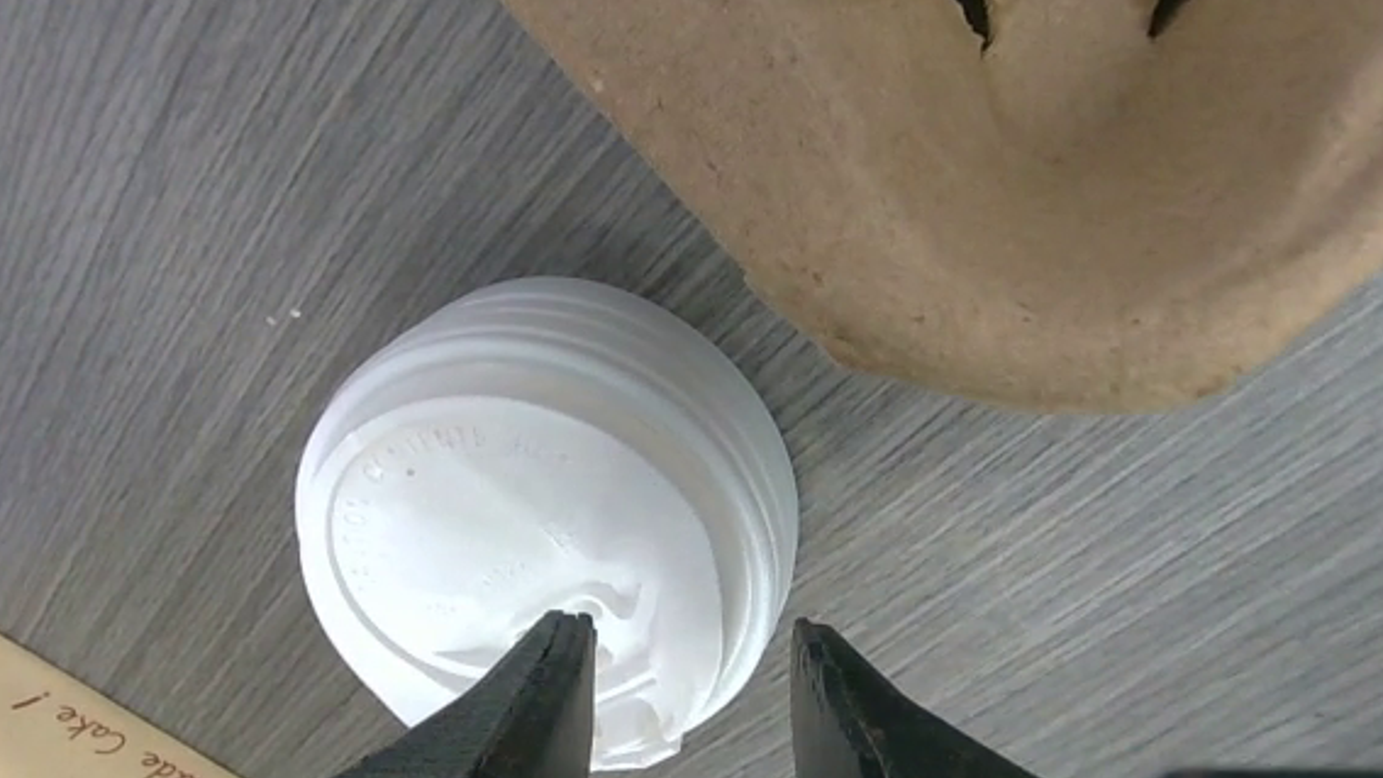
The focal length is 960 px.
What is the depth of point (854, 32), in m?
0.09
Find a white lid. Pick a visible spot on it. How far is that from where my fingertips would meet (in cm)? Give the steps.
Where the fingertips would meet: pixel (690, 634), depth ≈ 14.9 cm
White lid: pixel (550, 449), depth ≈ 15.7 cm
Ahead = object depth − fingertip depth = 15.7 − 14.9 = 0.8 cm
Right of the fingertips ≈ -2.3 cm
Down from the fingertips ≈ -2.9 cm
Straight-line distance = √(ahead² + right² + down²) = √(0.8² + (-2.3)² + (-2.9)²) = 3.8 cm
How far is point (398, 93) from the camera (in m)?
0.17
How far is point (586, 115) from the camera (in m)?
0.16
